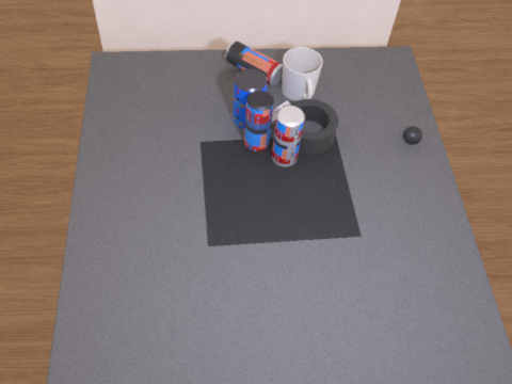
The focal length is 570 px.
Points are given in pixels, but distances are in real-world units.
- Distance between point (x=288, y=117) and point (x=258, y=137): 3.9 in
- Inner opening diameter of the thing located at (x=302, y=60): 3.2 in
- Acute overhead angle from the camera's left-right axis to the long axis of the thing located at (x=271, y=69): 36 deg
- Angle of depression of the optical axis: 55 deg
